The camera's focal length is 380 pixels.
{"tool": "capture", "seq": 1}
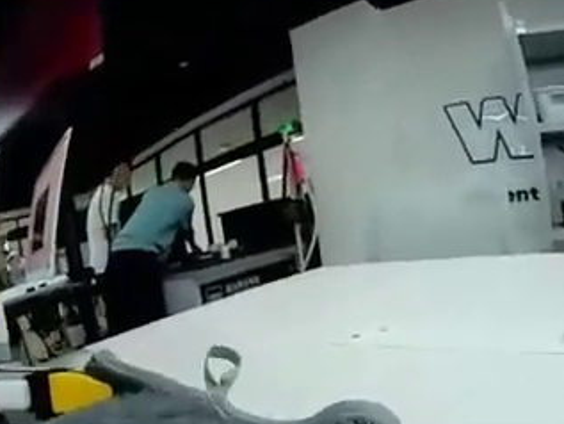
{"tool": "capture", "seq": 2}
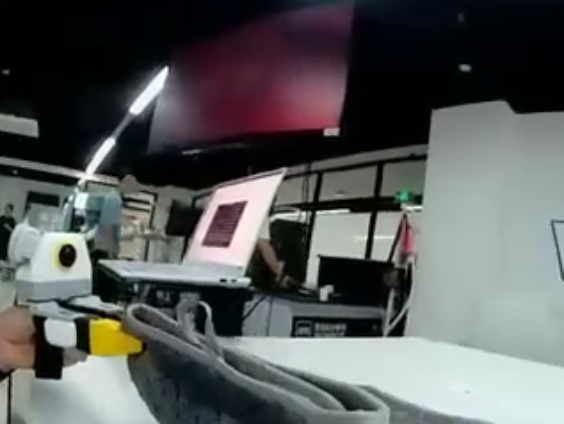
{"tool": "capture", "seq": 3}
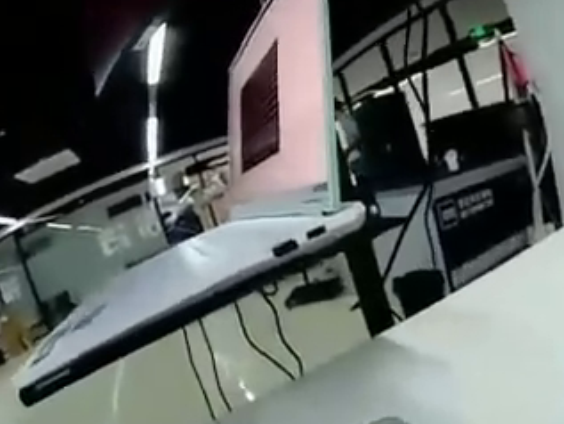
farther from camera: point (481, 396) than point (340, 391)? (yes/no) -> no
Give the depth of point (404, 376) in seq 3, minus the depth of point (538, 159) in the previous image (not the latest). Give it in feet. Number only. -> -7.7
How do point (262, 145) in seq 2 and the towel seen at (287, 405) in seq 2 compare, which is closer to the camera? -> towel seen at (287, 405) in seq 2
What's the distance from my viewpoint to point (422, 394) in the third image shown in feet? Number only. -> 0.8
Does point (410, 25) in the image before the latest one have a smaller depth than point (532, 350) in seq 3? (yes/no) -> no
